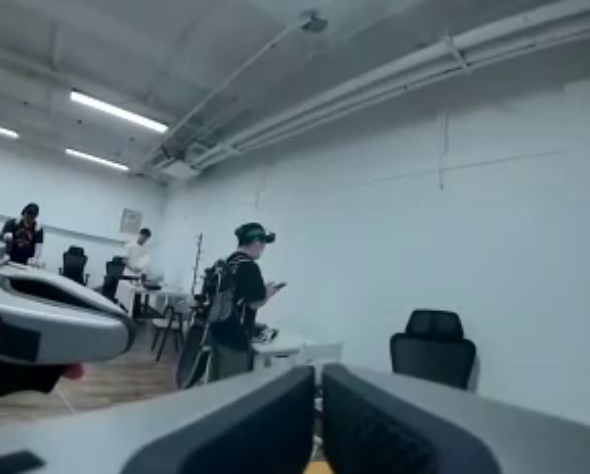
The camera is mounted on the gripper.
* **pixel (x=56, y=387) z distance from camera:** 2.15 m
* **estimated depth of pixel (x=376, y=56):** 2.44 m
* **distance from camera to pixel (x=235, y=199):** 4.48 m
* **pixel (x=235, y=43) depth from viewpoint:** 3.05 m
* **pixel (x=390, y=215) observed depth:** 2.41 m
* **distance from pixel (x=56, y=387) to pixel (x=390, y=215):** 3.15 m
